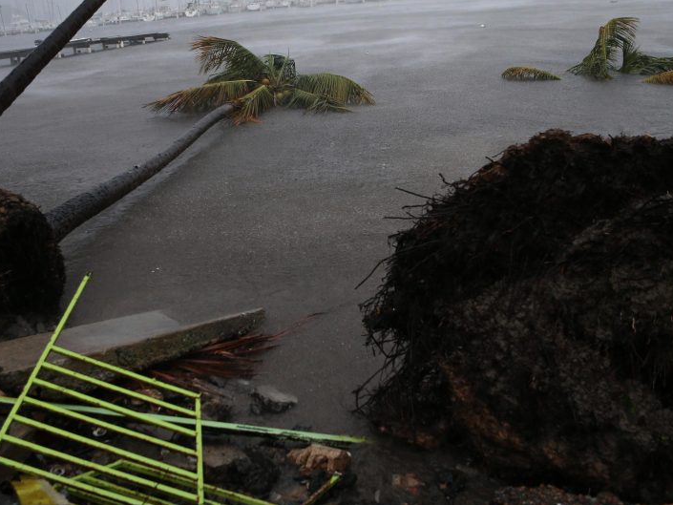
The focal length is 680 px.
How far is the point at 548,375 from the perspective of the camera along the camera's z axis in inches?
120

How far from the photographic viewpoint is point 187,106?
14050 mm

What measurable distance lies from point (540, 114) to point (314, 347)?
28.8 ft

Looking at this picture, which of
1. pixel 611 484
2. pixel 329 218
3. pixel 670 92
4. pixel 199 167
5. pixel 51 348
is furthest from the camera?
pixel 670 92

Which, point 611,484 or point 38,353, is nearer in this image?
point 611,484

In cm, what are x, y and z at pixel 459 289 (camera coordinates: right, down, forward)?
(61, 19, 344)

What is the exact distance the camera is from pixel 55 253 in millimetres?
5363

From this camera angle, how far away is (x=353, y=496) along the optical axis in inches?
132

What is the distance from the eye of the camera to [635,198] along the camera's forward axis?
331 cm

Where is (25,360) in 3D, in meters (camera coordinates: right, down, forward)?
(-1.88, 0.65, 4.01)

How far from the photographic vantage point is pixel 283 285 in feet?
19.9

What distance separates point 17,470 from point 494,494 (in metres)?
2.21

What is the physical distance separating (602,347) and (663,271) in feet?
1.33

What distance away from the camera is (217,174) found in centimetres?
963

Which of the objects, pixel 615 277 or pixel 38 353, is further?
pixel 38 353

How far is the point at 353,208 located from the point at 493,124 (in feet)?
15.6

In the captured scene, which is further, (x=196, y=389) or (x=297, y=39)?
(x=297, y=39)

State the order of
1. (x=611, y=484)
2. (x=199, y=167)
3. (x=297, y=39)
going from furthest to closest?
(x=297, y=39)
(x=199, y=167)
(x=611, y=484)

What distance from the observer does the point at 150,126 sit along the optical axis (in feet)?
43.8

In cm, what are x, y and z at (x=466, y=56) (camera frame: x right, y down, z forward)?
(392, -593, 2066)

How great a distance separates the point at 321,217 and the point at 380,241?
1.06 m

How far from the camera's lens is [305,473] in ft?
11.8

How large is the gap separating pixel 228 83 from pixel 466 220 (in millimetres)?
11349
